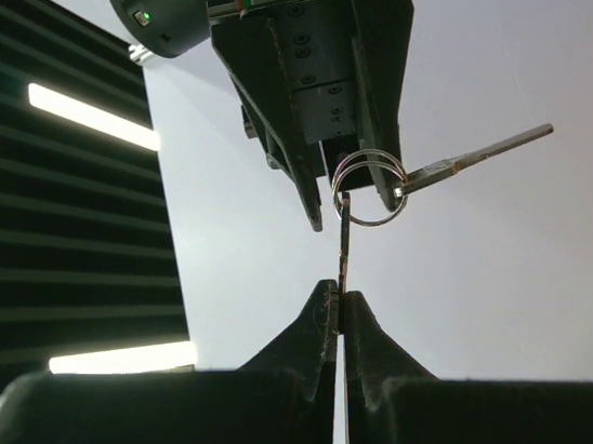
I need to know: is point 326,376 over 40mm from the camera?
yes
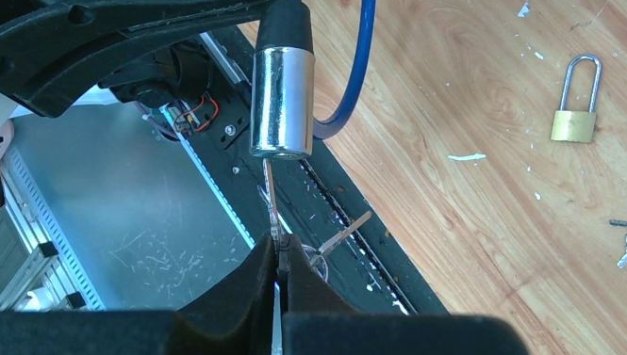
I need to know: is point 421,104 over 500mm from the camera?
no
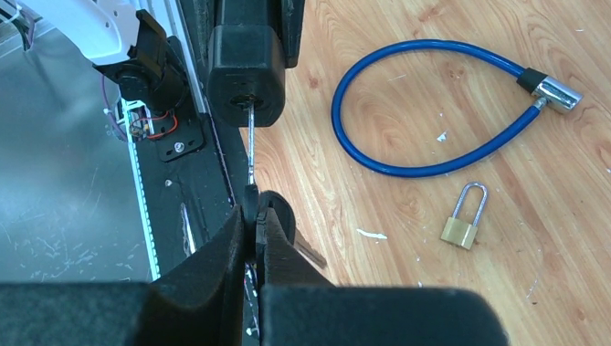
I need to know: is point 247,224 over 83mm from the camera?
yes
